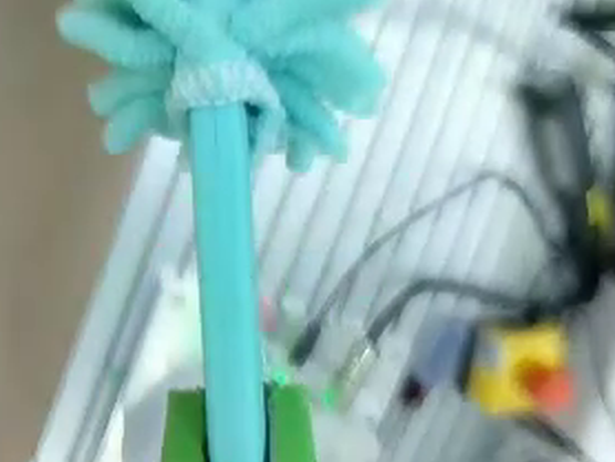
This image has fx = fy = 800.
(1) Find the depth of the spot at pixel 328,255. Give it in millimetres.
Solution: ~640 millimetres
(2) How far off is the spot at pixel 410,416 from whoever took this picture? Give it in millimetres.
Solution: ~722 millimetres
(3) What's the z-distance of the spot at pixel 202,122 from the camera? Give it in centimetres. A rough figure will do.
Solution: ~13 centimetres
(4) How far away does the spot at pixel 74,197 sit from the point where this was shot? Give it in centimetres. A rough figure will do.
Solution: ~39 centimetres
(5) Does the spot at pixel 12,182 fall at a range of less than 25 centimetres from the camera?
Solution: no
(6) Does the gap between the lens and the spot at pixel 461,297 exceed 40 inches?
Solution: no
